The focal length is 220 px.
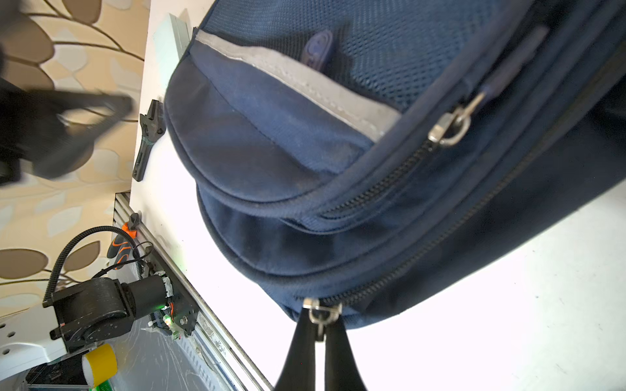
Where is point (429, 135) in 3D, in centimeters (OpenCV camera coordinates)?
(3.2, -1.5, 6.2)

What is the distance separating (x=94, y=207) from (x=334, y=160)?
29.88 inches

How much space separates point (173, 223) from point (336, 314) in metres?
0.455

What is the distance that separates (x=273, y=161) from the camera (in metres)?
0.087

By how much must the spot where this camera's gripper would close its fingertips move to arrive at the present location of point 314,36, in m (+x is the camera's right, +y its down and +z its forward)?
(-0.001, -0.113, 0.001)

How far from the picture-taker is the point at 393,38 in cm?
7.5

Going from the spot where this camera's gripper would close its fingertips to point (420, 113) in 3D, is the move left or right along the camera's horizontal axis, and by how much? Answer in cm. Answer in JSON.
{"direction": "right", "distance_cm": 3.0}

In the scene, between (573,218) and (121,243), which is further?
(121,243)

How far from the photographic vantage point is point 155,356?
19.86 inches

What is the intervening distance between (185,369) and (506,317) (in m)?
0.543

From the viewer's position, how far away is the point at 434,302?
0.631 ft

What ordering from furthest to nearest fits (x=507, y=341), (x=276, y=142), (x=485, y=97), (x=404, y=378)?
(x=404, y=378), (x=507, y=341), (x=276, y=142), (x=485, y=97)

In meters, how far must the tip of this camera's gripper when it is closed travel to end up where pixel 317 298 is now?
0.013

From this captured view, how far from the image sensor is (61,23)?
1.326 ft

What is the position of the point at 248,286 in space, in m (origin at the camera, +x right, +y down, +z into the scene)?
(-0.104, 0.134, 0.324)

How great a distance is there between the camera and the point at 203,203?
0.119m

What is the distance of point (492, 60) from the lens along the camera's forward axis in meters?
0.062

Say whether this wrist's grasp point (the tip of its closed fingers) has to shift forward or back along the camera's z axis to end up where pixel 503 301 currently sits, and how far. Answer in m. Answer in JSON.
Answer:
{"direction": "forward", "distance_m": 0.073}

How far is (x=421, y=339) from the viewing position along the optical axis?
200 mm

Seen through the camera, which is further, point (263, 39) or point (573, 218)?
point (573, 218)

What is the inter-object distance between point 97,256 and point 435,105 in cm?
87.9

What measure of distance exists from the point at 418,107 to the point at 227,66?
4.68 inches

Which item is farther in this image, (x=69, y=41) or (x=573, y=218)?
(x=69, y=41)

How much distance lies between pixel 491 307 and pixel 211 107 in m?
0.246

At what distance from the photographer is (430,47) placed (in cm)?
6.6

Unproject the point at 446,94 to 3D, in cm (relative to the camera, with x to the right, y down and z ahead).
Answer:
(3.6, -2.5, 6.1)

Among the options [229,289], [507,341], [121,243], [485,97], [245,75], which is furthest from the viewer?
[121,243]
